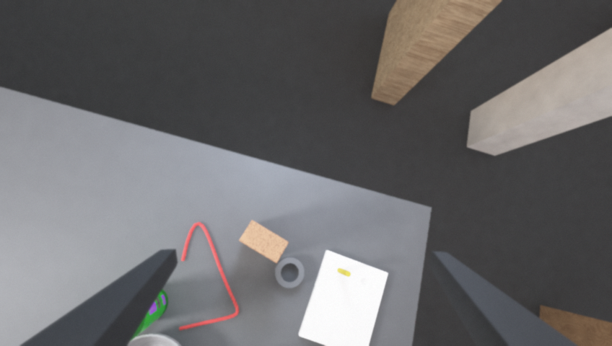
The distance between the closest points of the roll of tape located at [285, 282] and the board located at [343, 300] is 3 centimeters.
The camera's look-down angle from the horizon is 75°.
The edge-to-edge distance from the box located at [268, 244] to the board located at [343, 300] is 8 centimeters.
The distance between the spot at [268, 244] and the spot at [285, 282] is 14 centimeters.
